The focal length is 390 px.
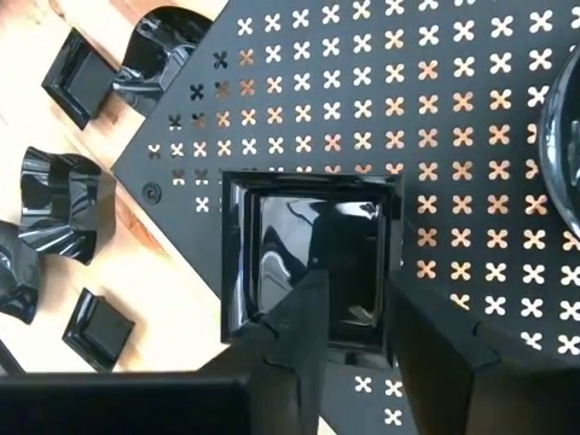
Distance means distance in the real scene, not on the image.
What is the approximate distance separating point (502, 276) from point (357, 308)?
51 mm

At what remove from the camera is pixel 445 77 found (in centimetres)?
12.7

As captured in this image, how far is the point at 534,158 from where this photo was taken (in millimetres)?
119

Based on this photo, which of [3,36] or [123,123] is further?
[3,36]

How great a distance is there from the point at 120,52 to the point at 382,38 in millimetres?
299

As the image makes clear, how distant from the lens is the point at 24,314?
0.398 metres

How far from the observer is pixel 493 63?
12.1cm

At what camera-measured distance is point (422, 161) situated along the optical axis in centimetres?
13.1

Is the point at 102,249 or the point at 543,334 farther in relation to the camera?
the point at 102,249

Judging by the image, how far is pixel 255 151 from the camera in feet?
0.511

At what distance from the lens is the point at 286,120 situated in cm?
14.9

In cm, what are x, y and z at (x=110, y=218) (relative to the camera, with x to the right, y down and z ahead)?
(-16.0, 0.1, 36.6)

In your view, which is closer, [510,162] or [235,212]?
[510,162]

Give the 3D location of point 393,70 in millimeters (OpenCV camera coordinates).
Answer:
(36, -51, 133)

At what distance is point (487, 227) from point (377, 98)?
5.8 centimetres

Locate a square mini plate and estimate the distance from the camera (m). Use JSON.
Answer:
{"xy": [308, 261], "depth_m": 0.146}

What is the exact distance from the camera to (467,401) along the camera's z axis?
5.8 cm
